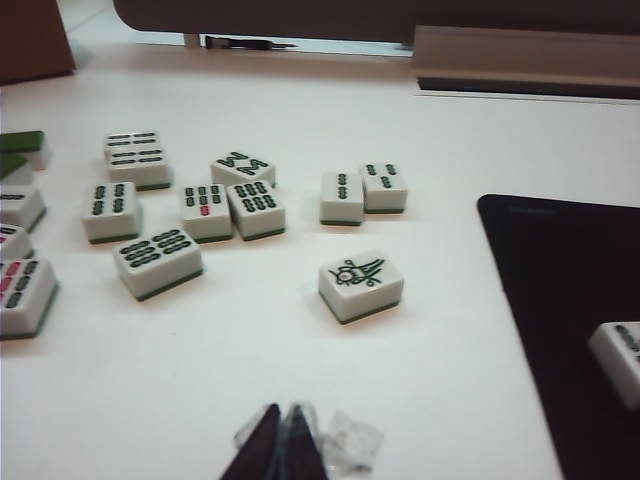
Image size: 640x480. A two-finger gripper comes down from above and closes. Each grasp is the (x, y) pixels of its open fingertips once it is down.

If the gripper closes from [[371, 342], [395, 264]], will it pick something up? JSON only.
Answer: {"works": false, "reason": "slips"}

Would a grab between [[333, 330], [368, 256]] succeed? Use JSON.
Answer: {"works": true}

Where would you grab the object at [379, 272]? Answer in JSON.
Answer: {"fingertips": [[318, 261], [372, 342]]}

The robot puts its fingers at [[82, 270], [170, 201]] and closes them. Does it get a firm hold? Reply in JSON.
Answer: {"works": false, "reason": "slips"}

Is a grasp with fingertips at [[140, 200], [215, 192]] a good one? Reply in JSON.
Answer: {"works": false, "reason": "finger_hits_object"}

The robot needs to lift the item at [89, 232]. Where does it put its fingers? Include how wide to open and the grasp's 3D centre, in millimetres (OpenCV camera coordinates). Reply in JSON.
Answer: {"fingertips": [[71, 224], [156, 212]], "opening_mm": 56, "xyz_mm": [-154, -16, 328]}

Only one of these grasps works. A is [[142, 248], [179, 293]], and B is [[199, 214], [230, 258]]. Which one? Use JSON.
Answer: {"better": "A", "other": "misses"}

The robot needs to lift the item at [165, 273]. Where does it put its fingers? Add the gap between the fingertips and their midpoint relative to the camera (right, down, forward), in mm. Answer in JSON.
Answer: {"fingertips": [[108, 251], [219, 286]], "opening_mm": 83, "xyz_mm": [-105, 17, 289]}

